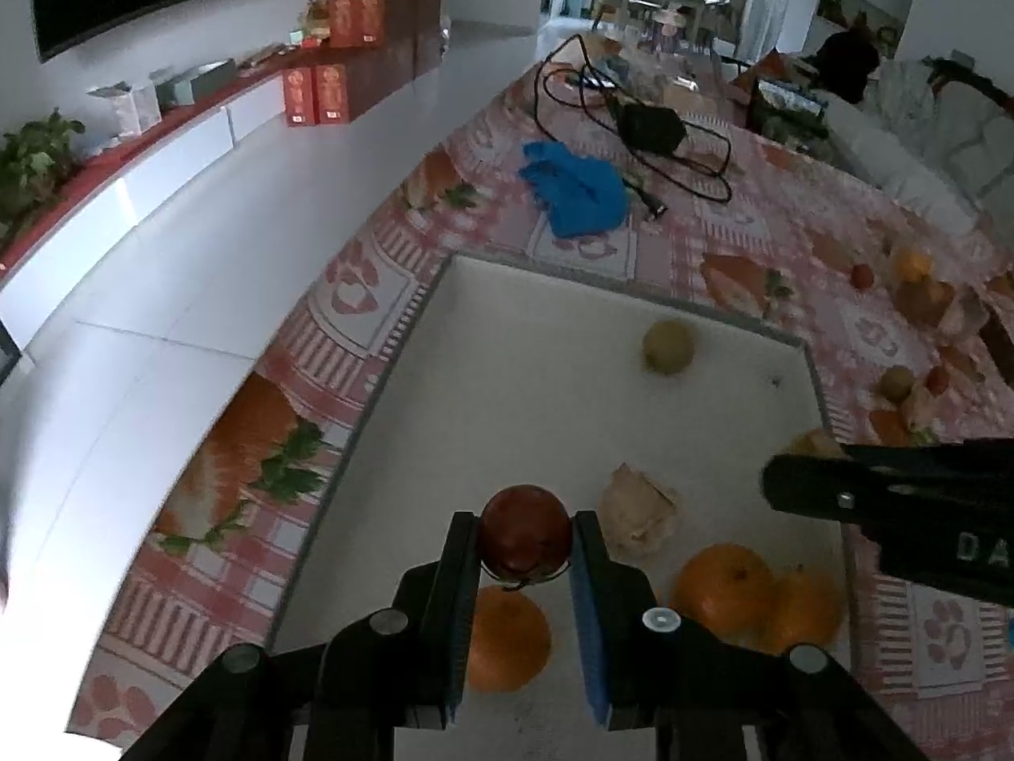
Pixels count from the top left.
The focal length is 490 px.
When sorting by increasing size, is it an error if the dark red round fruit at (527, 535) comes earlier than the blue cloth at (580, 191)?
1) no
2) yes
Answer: 1)
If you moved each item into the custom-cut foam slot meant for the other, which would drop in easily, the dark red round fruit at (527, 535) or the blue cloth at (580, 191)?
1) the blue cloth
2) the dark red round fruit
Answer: 2)
